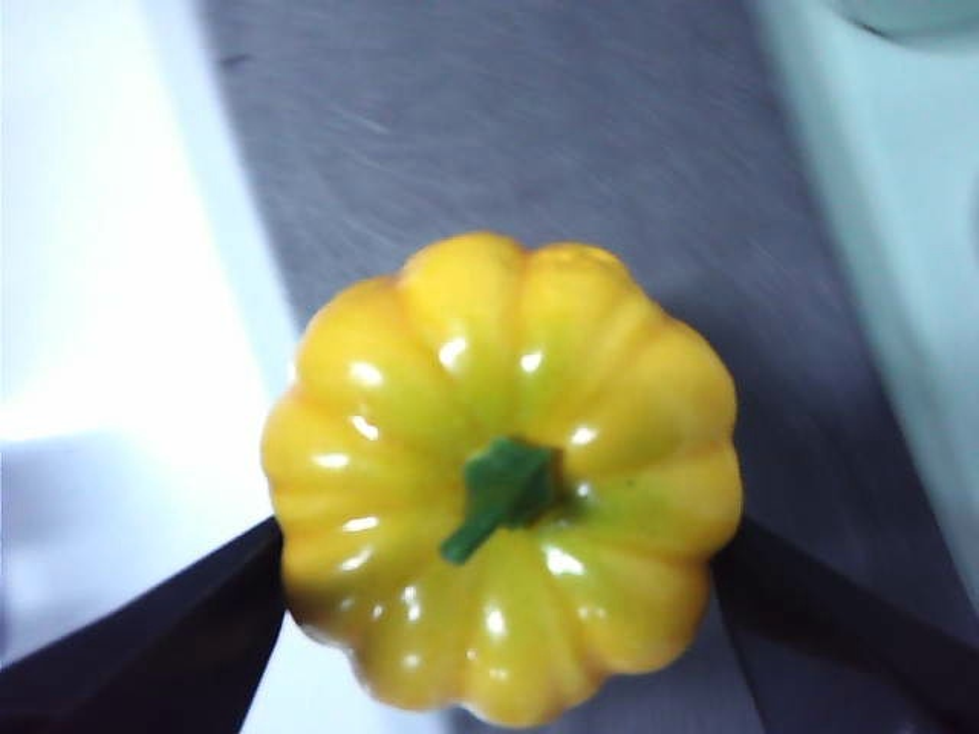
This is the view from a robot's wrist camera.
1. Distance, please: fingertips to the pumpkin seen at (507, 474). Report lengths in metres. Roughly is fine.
0.03
